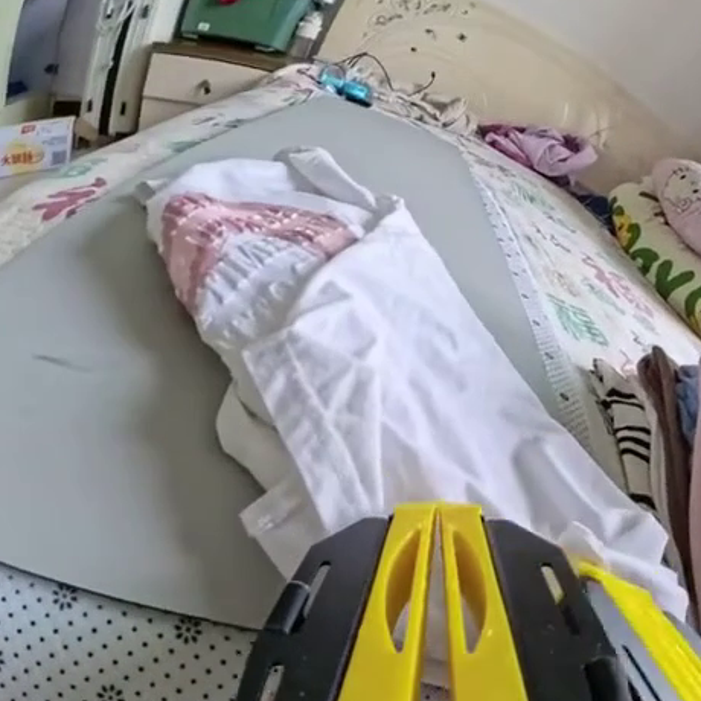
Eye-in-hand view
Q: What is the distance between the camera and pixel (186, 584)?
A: Depth: 16 centimetres.
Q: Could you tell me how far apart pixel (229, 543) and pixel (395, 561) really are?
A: Around 12 centimetres, point to point.
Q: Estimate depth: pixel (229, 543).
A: I'd say 18 centimetres.
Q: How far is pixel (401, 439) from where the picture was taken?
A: 21 centimetres.
